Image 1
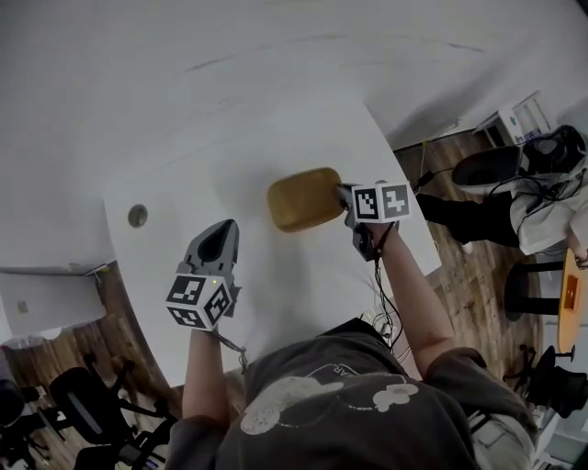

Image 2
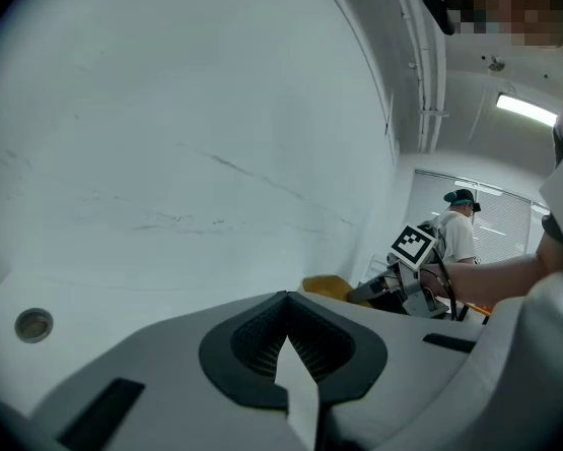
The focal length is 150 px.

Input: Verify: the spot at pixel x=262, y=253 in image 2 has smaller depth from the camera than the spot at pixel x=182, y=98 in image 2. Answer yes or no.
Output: No
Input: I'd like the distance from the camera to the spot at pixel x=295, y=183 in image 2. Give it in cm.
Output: 50.1 cm
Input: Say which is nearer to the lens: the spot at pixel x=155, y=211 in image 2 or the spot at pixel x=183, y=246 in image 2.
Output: The spot at pixel x=155, y=211 in image 2
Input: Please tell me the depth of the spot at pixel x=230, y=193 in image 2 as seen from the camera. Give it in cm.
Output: 35.1 cm
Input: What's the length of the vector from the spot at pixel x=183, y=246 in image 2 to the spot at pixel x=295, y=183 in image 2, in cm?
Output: 37.9 cm
